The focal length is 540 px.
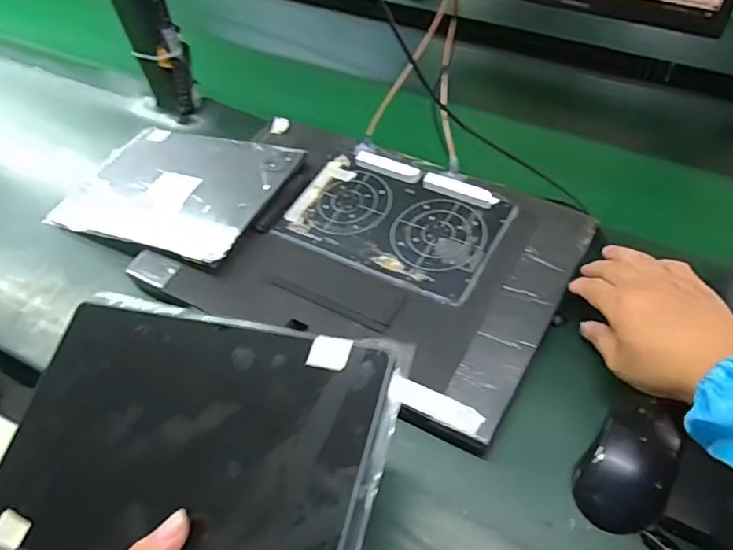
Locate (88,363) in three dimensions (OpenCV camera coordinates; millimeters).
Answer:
(-192, 63, 387)

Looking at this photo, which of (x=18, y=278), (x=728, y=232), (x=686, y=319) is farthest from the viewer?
(x=728, y=232)

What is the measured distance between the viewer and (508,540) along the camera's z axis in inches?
14.76

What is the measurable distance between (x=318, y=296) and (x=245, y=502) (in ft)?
0.759

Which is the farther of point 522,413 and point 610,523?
point 522,413

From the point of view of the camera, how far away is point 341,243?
53.6 centimetres

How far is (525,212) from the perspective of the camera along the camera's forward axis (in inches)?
20.91

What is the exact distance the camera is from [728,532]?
0.335m

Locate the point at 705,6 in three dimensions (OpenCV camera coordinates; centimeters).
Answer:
(40.0, -31.2, 63.9)

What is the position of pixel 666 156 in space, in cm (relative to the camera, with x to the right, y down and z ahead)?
(41.6, -16.0, 73.4)

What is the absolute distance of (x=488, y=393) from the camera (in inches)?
16.70

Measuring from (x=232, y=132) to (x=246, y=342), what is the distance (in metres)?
0.468

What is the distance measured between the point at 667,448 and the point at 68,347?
0.447 meters

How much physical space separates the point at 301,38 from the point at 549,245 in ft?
2.560

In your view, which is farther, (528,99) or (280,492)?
(528,99)

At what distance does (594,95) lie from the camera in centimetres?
76.6

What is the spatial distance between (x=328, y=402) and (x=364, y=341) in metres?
0.042

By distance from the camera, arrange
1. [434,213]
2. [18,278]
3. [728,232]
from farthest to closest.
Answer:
[728,232] → [18,278] → [434,213]

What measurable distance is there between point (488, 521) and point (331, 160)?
39.8 cm

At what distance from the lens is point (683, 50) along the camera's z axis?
68.5 cm

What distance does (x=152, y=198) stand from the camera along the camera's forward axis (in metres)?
0.600

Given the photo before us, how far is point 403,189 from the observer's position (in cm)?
56.9

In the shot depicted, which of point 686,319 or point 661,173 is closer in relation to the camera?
point 686,319
